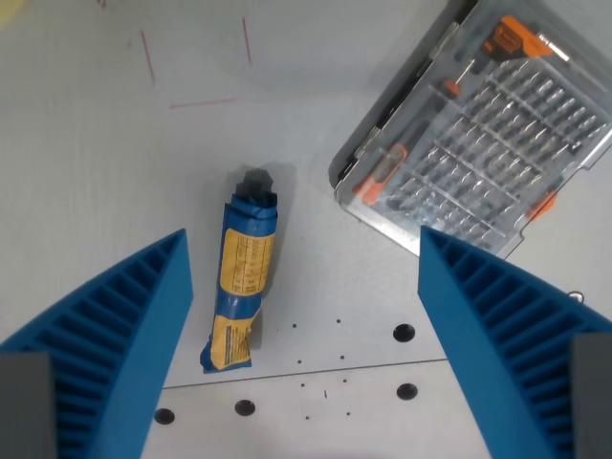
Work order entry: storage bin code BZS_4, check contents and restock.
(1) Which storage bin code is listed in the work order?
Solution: BZS_4
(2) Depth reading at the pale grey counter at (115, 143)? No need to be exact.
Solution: 40 cm or so.
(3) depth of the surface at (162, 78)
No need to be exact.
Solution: The surface at (162, 78) sits about 38 cm away.
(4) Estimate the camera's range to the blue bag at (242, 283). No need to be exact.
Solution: 41 cm, roughly.
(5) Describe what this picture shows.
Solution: A gripper with blue fingers is above a pale surface with a crumpled blue and yellow wrapper and a clear-lidded case of tools and bits on it.
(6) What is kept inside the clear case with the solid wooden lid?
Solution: The case's lid is see-through plastic, not wood, and it holds rows of small metallic bits and some orange-and-black tools.
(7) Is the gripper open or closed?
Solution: It is open.
